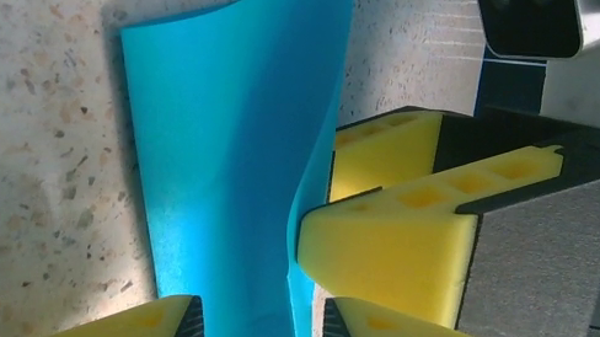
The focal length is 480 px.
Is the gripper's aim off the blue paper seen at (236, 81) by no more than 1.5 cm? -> No
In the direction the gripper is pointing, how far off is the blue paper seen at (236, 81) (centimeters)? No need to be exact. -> Roughly 4 cm
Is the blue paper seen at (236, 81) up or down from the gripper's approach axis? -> Up
